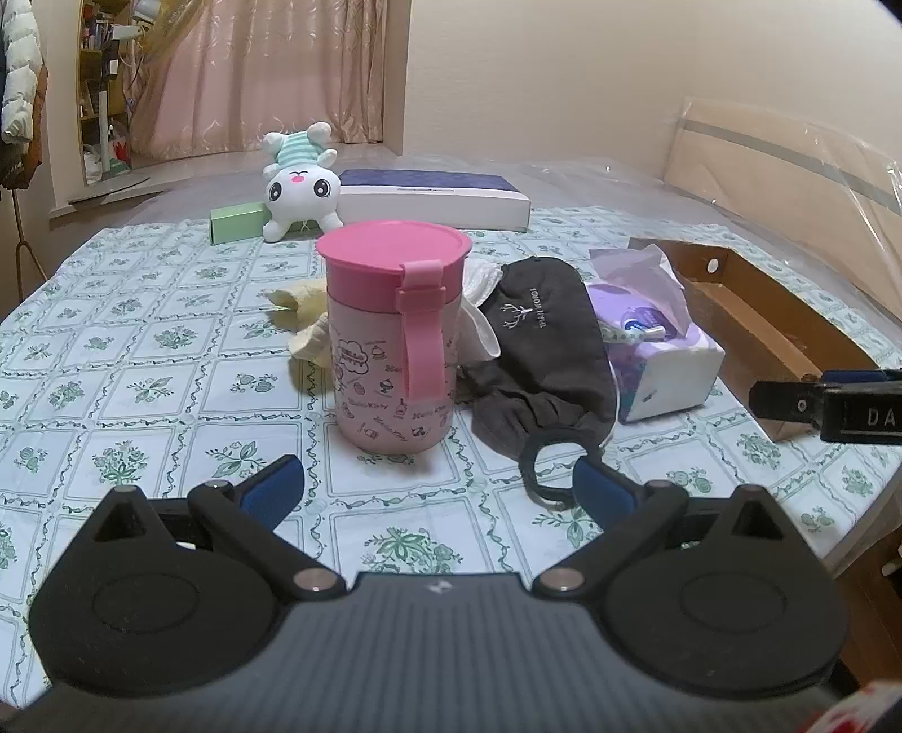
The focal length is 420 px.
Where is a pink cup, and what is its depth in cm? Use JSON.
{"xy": [393, 276], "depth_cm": 21.3}
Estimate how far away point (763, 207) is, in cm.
116.7
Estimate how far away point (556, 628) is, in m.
0.047
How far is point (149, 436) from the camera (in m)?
0.261
